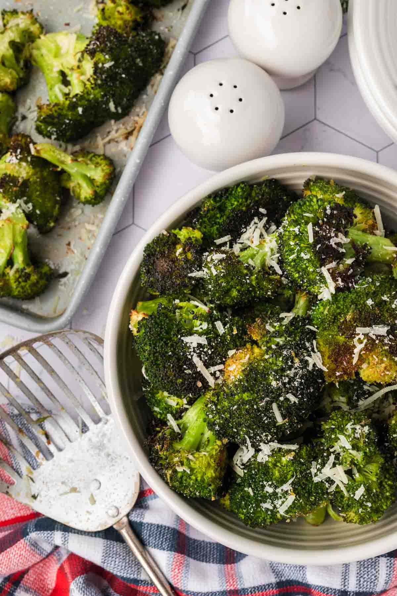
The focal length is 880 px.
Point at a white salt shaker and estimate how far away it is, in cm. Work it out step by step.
Position in the image: (225, 114)
Endpoints: (169, 128), (281, 99)
Size in pixels = sqrt((281 - 169)**2 + (128 - 99)**2) = 116 px
Physical size ~ 5.5 cm
Distance = focal length * physical size / size in pixels = 880 * 5.5 / 116 = 41.7 cm
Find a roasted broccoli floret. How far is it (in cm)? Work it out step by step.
Position in the image: (268, 385)
Endpoints: (227, 438), (311, 329)
Size in pixels = sqrt((311 - 227)**2 + (438 - 329)**2) = 138 px
Physical size ~ 6.1 cm
Distance = focal length * physical size / size in pixels = 880 * 6.1 / 138 = 38.9 cm
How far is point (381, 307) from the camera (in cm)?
38.4
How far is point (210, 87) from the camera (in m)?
0.42
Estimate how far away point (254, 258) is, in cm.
40.2
